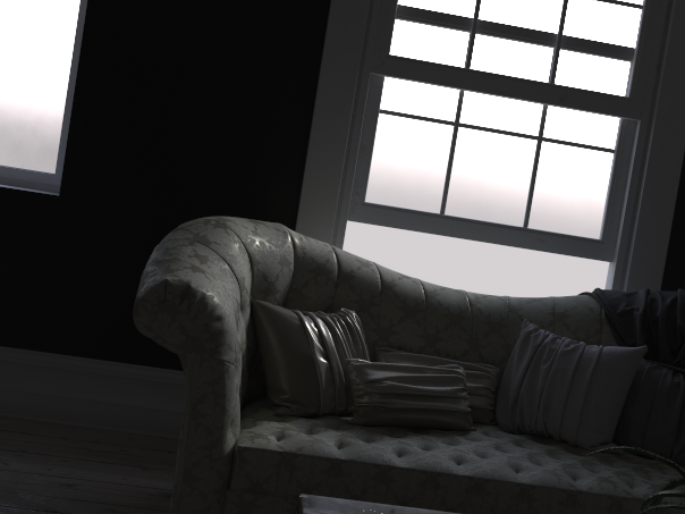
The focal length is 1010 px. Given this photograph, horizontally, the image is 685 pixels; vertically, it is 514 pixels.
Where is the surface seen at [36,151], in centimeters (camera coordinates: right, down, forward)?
(-155, -54, 517)

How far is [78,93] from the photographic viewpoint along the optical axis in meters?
4.83

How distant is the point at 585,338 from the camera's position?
437 cm

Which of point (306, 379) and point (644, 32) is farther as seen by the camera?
point (644, 32)

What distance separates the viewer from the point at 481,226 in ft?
16.3

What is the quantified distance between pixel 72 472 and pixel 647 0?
3.45 meters

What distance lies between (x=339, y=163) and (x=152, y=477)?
1.67 meters

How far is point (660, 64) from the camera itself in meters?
4.93

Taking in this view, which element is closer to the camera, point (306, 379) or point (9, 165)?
point (306, 379)

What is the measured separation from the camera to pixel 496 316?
14.5 feet

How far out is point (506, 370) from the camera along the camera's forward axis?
4.24 m

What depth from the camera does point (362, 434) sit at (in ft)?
12.0

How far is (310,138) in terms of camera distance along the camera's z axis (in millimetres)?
4789

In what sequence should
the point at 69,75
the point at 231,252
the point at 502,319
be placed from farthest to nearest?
the point at 69,75
the point at 502,319
the point at 231,252

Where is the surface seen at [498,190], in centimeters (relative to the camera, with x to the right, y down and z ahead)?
(78, -33, 498)

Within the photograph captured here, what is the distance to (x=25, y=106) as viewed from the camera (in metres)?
5.15

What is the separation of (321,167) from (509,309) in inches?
44.4

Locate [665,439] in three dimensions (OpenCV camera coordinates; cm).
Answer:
(128, 73, 396)

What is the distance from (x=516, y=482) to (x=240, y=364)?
104cm

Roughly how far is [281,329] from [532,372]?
3.49 ft

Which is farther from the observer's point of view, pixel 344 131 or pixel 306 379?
pixel 344 131

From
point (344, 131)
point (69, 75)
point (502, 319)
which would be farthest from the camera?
point (69, 75)

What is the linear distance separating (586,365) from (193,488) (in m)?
1.67
